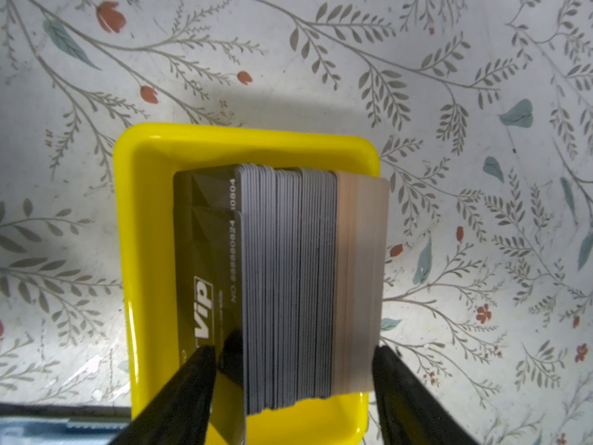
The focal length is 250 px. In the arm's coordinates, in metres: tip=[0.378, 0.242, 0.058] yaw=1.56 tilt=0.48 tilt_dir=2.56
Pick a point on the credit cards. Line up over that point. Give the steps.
Credit cards: pixel (288, 269)
Spot straight below the gripper: (299, 360)
Error right in the image ~ -0.005 m
Error up in the image ~ 0.035 m
Image right, in the arm's axes = (cos(yaw), sin(yaw)) = (cos(1.56), sin(1.56)) = (0.011, 1.000)
Image up, in the arm's axes = (-sin(yaw), cos(yaw)) = (-1.000, 0.011)
Move = error right * image right + error up * image up = -0.005 * (0.011, 1.000) + 0.035 * (-1.000, 0.011) = (-0.035, -0.005) m
Goal = tip + move = (0.378, 0.242) + (-0.035, -0.005) = (0.343, 0.237) m
Length of the move = sqrt((-0.035)**2 + (-0.005)**2) = 0.035 m
Lined up before the move (within 0.02 m)? 0.035 >= 0.02, so no
